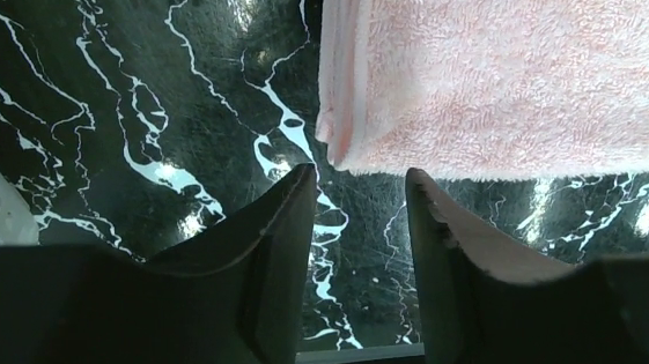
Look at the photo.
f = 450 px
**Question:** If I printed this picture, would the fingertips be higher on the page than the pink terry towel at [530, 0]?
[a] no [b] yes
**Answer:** [a] no

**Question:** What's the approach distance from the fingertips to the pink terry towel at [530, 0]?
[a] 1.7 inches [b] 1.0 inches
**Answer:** [a] 1.7 inches

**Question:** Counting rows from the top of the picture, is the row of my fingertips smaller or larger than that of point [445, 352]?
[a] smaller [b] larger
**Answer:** [a] smaller

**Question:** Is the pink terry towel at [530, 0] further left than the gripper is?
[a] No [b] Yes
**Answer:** [a] No

